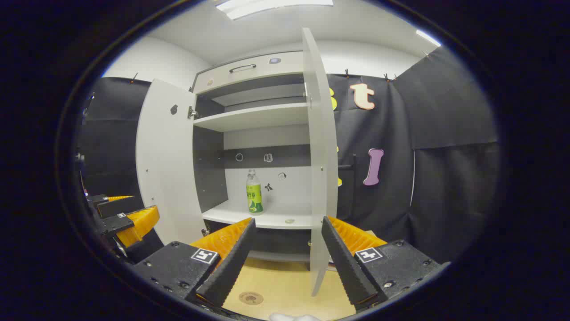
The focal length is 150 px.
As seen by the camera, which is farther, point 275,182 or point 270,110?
point 275,182

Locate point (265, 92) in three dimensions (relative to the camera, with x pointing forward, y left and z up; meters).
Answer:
(0.586, 0.092, 0.375)

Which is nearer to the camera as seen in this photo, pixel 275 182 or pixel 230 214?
pixel 230 214

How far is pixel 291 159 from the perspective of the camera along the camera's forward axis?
26.24 inches

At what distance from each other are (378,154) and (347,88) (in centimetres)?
60.4

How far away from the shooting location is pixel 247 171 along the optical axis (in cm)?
70.6

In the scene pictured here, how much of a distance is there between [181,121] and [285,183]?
55.6 centimetres

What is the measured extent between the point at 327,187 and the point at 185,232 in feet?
1.844

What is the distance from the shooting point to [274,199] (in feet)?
2.269

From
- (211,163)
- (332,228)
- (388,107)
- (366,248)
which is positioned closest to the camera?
(366,248)

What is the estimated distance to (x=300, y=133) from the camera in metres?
0.651

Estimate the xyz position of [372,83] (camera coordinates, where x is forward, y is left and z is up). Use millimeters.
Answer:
(810, -697, 726)

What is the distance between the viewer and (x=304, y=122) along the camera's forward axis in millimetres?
609

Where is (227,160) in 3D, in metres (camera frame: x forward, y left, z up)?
(0.720, 0.310, 0.020)

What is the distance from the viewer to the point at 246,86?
49.5 cm

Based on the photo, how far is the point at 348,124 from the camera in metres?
0.871

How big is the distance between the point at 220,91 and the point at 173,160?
376 millimetres

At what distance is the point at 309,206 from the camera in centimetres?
63.1

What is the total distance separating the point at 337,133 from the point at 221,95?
735 mm

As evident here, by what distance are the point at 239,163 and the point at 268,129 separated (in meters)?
0.246

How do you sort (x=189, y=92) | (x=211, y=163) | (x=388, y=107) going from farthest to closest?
(x=388, y=107)
(x=211, y=163)
(x=189, y=92)

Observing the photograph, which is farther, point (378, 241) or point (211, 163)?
point (211, 163)

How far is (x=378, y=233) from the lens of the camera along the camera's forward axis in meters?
0.860
